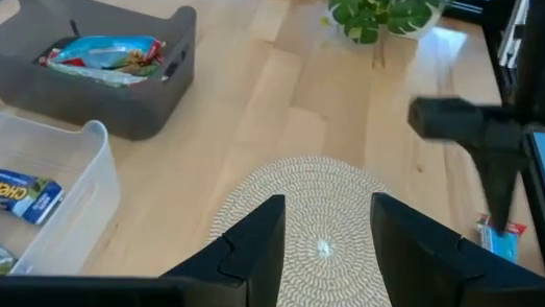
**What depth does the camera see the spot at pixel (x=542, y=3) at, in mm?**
Close to 190 mm.

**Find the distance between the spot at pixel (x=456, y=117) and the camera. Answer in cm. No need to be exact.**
21 cm, roughly.

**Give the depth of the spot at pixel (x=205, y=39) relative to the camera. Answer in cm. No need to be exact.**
Its depth is about 46 cm.

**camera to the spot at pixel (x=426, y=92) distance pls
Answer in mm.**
Somewhere near 449 mm.

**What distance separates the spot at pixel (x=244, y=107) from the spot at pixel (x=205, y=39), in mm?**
The distance is about 135 mm.

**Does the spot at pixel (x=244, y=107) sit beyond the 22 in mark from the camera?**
No

